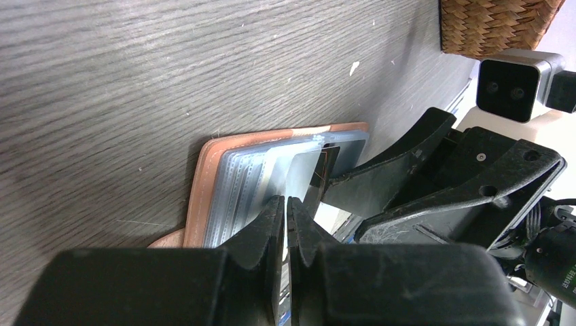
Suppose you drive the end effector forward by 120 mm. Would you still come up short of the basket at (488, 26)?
Yes.

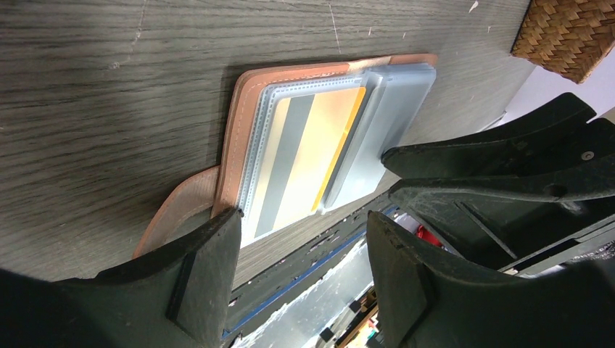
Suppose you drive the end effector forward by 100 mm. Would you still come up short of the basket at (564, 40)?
Yes.

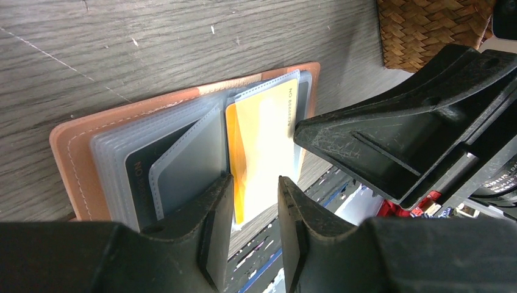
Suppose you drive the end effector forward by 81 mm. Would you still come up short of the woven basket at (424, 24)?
Yes.

